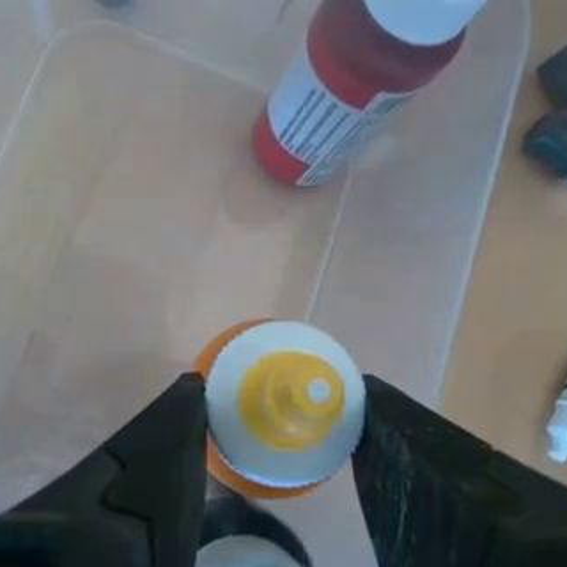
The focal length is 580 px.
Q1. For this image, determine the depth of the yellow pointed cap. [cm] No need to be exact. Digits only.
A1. 9

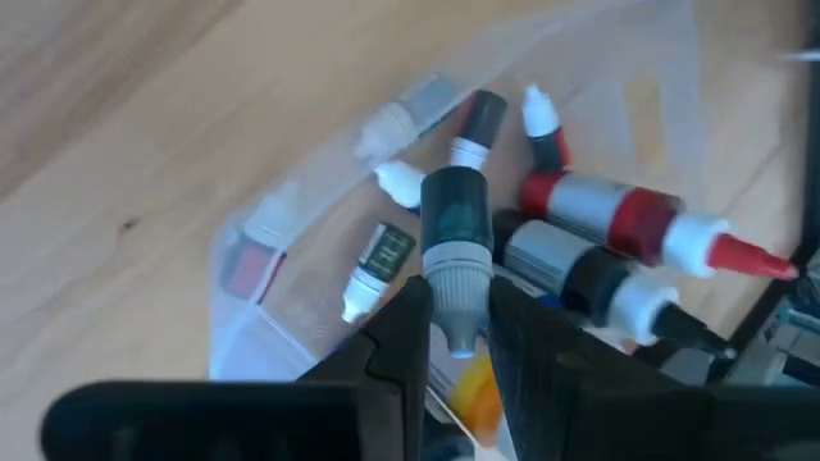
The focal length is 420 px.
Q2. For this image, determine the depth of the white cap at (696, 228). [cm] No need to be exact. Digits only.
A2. 17

